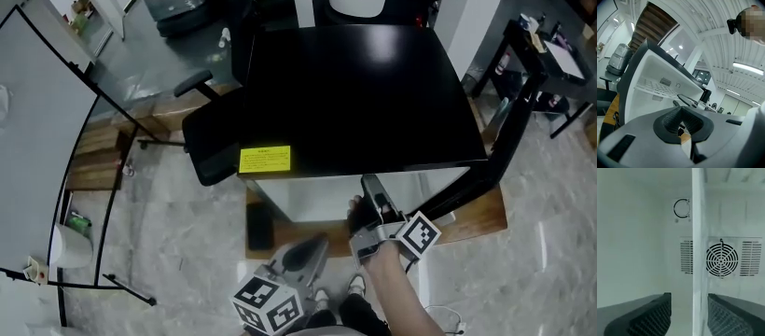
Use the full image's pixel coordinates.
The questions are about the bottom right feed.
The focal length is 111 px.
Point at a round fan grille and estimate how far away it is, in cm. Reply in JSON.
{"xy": [721, 258], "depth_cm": 24.9}
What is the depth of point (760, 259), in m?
0.236
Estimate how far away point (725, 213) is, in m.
0.237
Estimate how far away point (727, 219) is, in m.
0.238
